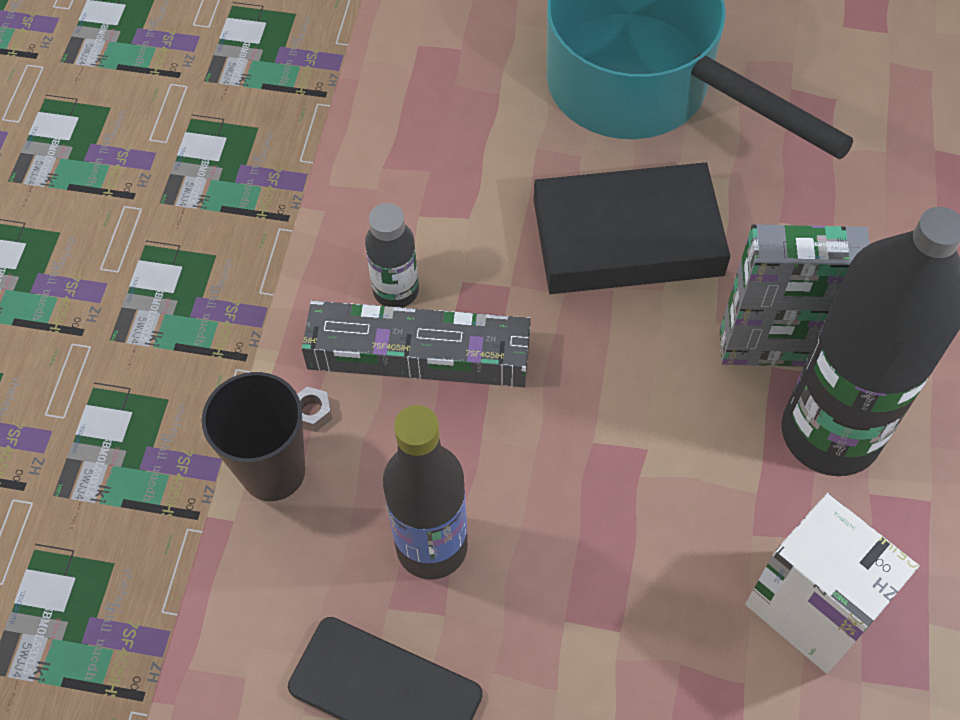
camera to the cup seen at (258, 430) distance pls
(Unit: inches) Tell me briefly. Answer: Estimated at 42.4 in.
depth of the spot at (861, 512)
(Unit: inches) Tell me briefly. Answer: Maybe 42.0 in.
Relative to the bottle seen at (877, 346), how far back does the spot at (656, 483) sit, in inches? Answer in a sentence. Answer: My estimate is 7.3 in.
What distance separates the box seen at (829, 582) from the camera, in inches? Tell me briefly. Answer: About 35.7 in.
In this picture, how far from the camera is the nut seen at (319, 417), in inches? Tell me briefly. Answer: 43.1 in from the camera.
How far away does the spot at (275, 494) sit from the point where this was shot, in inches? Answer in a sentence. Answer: I'd say 41.8 in.
